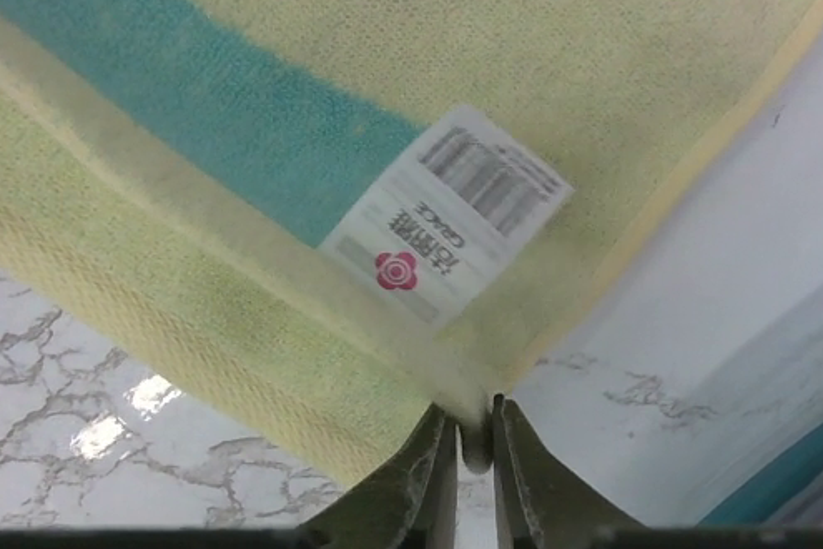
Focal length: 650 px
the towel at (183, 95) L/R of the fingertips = Left
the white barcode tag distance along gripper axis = 5 cm
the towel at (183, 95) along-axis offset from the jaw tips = 5 cm
